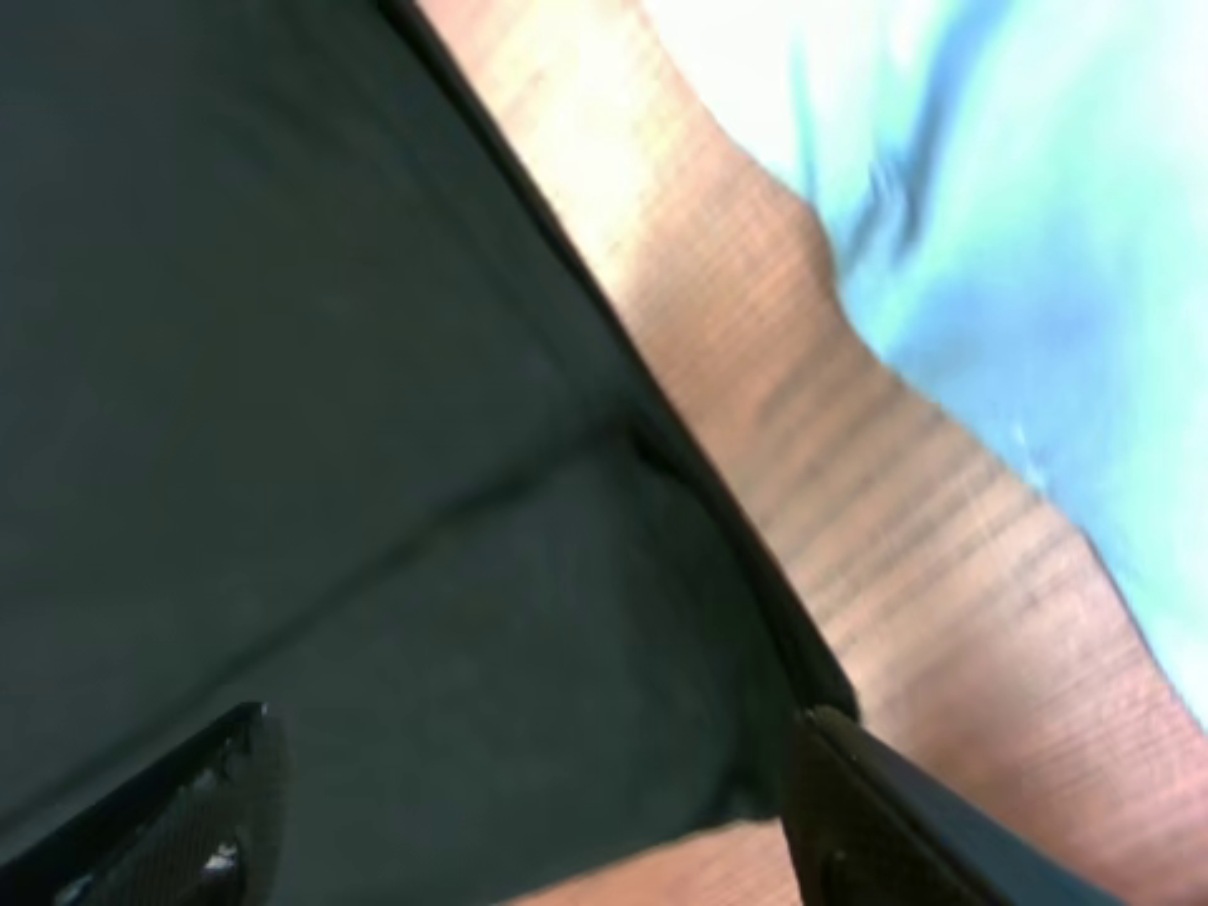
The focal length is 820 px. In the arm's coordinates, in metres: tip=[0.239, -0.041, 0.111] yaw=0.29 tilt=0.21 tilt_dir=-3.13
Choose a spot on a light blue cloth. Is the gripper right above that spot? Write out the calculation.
Light blue cloth: at (1060, 162)
Where the gripper would land: (632, 411)
Error right in the picture: about 0.086 m
Error up in the picture: about 0.061 m
Picture right, in the arm's axes = (cos(yaw), sin(yaw)) = (cos(0.29), sin(0.29)) = (0.958, 0.286)
Picture up, in the arm's axes = (-sin(yaw), cos(yaw)) = (-0.286, 0.958)
Move = error right * picture right + error up * picture up = 0.086 * (0.958, 0.286) + 0.061 * (-0.286, 0.958) = (0.065, 0.083) m
New position = tip + move = (0.239, -0.041) + (0.065, 0.083) = (0.304, 0.042) m
Distance to move = sqrt(0.065^2 + 0.083^2) = 0.105 m
Lined up (within 0.02 m)? 0.105 >= 0.02, so no
